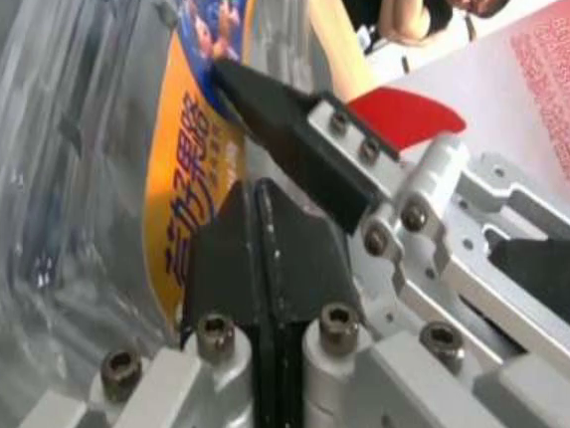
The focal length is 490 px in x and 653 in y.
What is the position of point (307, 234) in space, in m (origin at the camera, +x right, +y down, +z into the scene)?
(0.005, 0.004, 0.129)

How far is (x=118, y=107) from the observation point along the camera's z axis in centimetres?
14.1

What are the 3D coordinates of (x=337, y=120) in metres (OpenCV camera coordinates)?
(0.017, -0.024, 0.169)

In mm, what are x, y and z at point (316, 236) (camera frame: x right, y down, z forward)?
(8, 4, 128)

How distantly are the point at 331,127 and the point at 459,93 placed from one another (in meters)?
0.213

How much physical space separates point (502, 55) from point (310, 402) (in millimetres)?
303

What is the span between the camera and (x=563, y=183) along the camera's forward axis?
0.298 m

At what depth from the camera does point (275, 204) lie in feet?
0.454

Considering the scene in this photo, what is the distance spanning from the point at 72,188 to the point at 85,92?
0.87 inches

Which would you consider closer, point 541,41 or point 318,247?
point 318,247

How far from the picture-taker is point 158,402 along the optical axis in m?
0.078

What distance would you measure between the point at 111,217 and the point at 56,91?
31 millimetres

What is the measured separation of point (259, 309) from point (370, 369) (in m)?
0.028

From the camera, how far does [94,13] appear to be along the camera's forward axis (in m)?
0.141

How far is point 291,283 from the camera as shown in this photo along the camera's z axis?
11.3 cm

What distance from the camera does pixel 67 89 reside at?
130 mm

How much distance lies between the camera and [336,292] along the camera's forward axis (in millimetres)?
112

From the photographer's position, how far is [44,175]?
122 mm
